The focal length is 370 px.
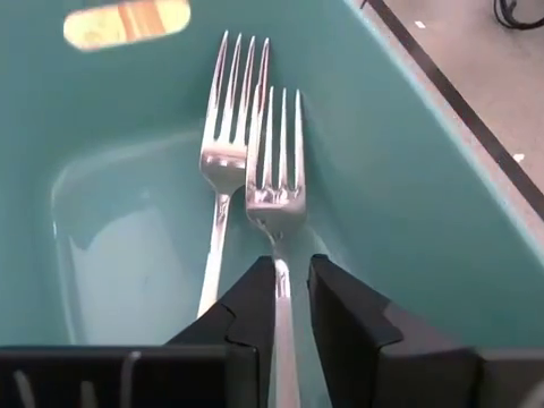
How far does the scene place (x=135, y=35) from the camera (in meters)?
0.225

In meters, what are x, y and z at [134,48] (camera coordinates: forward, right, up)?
(0.152, -0.058, 0.065)

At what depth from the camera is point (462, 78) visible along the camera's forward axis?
55.20 inches

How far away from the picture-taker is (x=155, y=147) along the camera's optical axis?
0.183 m

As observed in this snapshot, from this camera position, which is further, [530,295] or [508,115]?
[508,115]

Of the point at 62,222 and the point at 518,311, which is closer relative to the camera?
the point at 518,311

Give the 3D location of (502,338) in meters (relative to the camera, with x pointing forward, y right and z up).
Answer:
(0.101, 0.063, -0.036)

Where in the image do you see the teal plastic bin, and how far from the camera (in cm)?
[410, 204], 12.1 cm

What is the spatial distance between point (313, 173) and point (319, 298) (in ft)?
0.270

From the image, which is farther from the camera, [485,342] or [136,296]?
[136,296]

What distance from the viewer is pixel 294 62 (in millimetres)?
156

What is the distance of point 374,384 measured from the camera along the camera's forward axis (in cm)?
6.2

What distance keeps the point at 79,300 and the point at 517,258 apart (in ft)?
0.497

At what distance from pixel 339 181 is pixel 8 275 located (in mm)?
125

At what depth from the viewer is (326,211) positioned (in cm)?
16.6

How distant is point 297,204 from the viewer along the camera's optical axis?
0.138 metres

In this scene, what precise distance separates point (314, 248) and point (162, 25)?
17.3cm

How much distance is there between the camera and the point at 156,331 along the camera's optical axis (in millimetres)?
144

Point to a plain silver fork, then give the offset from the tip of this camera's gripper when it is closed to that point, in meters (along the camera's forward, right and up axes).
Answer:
[275, 207], offset (0.027, -0.006, 0.018)
